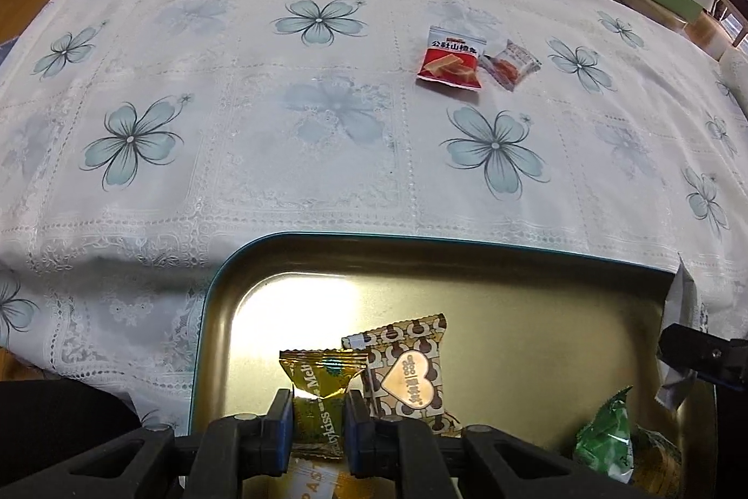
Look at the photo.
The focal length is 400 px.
If your gaze crosses the photo side to side and lands on the gold packet at x=319, y=376 later than the red-and-white hawthorn snack packet at x=452, y=53, which edge is it heading toward, left or right? -> left
Between the red-and-white hawthorn snack packet at x=452, y=53 and the gold packet at x=319, y=376, which has the larger pixel column number, counting from the image's left edge: the red-and-white hawthorn snack packet at x=452, y=53 or the gold packet at x=319, y=376? -> the red-and-white hawthorn snack packet
If the camera's view of one object were obstructed by the other after lining them up, which would be doing the obstructing, the red-and-white hawthorn snack packet at x=452, y=53 or the gold packet at x=319, y=376? -> the gold packet
